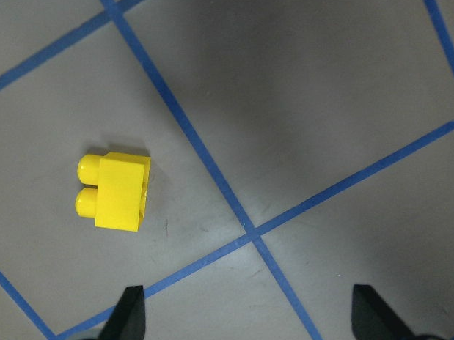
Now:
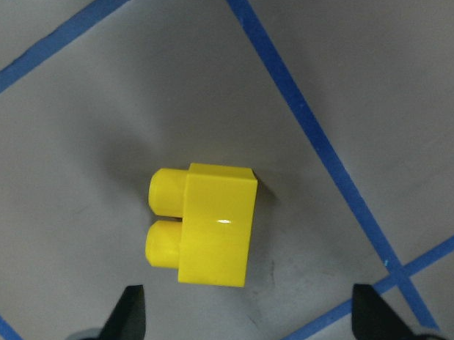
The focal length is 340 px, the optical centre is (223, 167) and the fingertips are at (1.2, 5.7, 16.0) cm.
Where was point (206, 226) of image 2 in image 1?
[112, 192]
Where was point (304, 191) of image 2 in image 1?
[186, 173]
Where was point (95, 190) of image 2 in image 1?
[45, 167]
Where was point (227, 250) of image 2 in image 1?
[126, 208]
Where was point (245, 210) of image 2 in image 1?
[137, 182]
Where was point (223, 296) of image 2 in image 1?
[131, 241]
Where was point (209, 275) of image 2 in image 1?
[114, 222]
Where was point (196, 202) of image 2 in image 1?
[105, 176]
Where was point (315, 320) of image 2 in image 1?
[196, 261]
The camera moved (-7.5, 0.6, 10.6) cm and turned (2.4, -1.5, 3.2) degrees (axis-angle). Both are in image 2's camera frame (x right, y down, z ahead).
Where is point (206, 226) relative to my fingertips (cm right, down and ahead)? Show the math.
Match in image 1: (112, 192)
Lens distortion: small
Corrected for the turn = (112, 192) rotated by (-2.4, 1.5, -3.2) degrees = (123, 212)
Shift in x = 123 − 206 = -83 px
Pixels from centre = 123 − 223 = -100 px
Depth = (focal length × move right − pixels from centre × move ahead) / shift = (340 × (-7.5) − (-100) × 10.6) / (-83) = (-2550 − (-1060)) / (-83) = -1490 / (-83) = 18.0 cm
Right of the camera = (x − centre x) × depth / focal length = (206 − 223) × 18.0 / 340 = -0.9 cm
Down from the camera = (y − centre y) × depth / focal length = (226 − 167) × 18.0 / 340 = 3.1 cm
From the fingertips = (right, down, depth) − fingertips = (-0.9, 3.1, 18.0) − (1.2, 5.7, 16.0) = (-2.1, -2.6, 2.0) cm
Between the fingers? no
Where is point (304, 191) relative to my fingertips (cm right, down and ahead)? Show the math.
Match in image 1: (186, 173)
Lens distortion: small
Corrected for the turn = (186, 173) rotated by (-2.4, 1.5, -3.2) degrees = (196, 189)
Shift in x = 196 − 304 = -108 px
Pixels from centre = 196 − 223 = -27 px
Depth = (focal length × move right − pixels from centre × move ahead) / shift = (340 × (-7.5) − (-27) × 10.6) / (-108) = (-2550 − (-286.2)) / (-108) = -2263.8 / (-108) = 21.0 cm
Right of the camera = (x − centre x) × depth / focal length = (304 − 223) × 21.0 / 340 = 5.0 cm
Down from the camera = (y − centre y) × depth / focal length = (191 − 167) × 21.0 / 340 = 1.5 cm
From the fingertips = (right, down, depth) − fingertips = (5.0, 1.5, 21.0) − (1.2, 5.7, 16.0) = (3.8, -4.2, 5.0) cm
Between the fingers? no
